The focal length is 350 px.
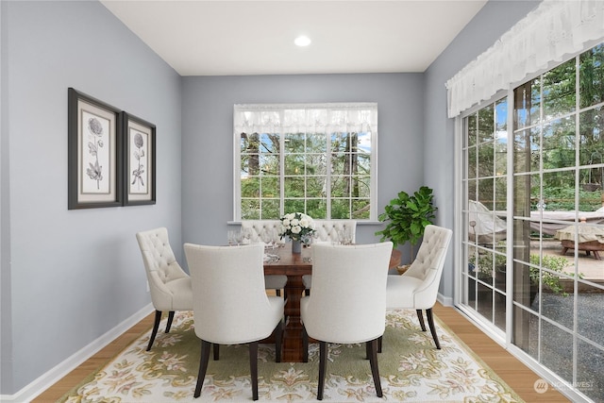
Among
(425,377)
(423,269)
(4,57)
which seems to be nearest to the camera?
(4,57)

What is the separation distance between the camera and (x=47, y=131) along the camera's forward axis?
90.2 inches

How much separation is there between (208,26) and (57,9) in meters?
1.28

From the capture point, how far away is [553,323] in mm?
2318

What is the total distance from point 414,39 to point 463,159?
4.42 feet

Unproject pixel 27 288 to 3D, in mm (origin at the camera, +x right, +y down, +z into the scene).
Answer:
(-1657, 525, 2133)

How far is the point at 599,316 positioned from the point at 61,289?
3326 mm

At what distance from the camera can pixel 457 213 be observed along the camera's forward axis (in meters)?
3.85

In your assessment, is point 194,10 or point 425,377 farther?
point 194,10

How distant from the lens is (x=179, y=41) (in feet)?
11.9

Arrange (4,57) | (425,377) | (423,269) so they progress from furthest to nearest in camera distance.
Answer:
(423,269)
(425,377)
(4,57)

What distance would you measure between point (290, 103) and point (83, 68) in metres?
2.53

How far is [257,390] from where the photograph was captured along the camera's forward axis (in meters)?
2.08

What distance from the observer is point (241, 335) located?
210 centimetres

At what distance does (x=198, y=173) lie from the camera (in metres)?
4.75

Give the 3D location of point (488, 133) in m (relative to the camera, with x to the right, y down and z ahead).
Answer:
(1.71, -0.62, 3.23)

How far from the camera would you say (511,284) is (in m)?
2.75

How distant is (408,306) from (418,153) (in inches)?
100.0

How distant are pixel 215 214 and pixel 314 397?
3074 millimetres

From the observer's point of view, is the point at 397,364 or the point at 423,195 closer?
the point at 397,364

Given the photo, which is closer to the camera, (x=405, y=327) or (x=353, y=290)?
(x=353, y=290)

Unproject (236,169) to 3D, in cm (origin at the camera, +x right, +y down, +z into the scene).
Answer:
(-89, -44, 479)

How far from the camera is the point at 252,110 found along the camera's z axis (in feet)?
15.4
